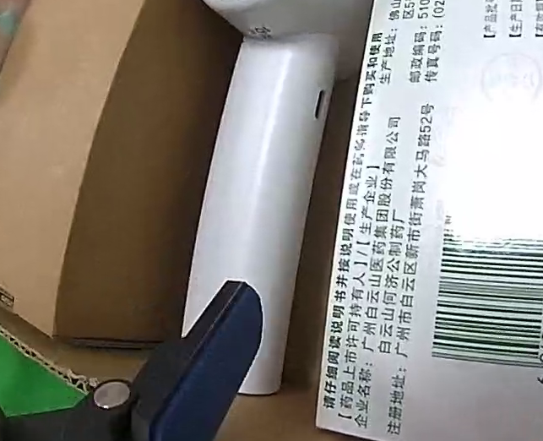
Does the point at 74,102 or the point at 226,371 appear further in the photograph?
the point at 74,102

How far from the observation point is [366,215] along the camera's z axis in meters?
0.12

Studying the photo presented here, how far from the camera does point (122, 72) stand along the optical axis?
0.14 meters

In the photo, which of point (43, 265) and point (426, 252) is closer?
point (426, 252)

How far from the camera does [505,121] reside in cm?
10.2

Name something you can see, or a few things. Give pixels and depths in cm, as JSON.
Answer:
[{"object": "folded brown carton", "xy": [154, 35], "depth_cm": 14.5}, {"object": "white medicine box", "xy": [491, 136], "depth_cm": 10.3}, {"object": "white handheld fan", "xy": [272, 102], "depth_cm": 14.1}]

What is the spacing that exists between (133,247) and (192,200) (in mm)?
27

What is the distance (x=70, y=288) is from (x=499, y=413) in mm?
112

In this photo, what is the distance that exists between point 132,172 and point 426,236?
8.6 cm

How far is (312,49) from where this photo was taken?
14.0 cm

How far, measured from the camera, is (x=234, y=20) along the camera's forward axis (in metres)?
0.14

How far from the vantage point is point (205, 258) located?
0.480 ft

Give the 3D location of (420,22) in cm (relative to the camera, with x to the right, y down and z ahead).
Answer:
(3.6, -4.9, 11.6)

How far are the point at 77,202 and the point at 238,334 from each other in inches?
2.40

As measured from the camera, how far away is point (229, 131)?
0.486ft

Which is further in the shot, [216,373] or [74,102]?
[74,102]

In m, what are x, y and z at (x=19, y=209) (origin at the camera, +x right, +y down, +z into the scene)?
(-0.082, 0.000, 0.151)

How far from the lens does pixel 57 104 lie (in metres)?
0.15
